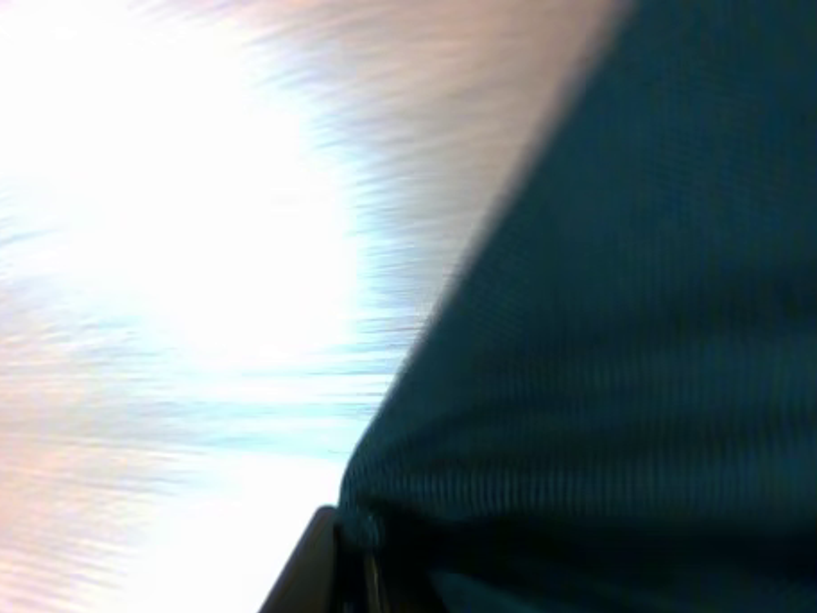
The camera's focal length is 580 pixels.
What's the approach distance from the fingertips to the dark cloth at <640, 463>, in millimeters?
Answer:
9
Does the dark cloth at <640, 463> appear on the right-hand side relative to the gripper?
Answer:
Yep
